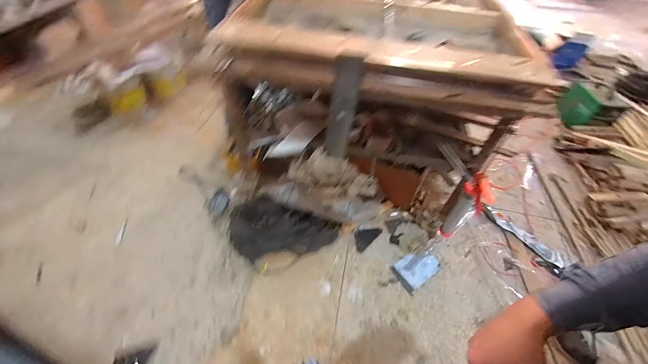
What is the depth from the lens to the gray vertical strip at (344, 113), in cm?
92.3
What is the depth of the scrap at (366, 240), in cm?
153.4
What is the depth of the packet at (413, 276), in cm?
145.5
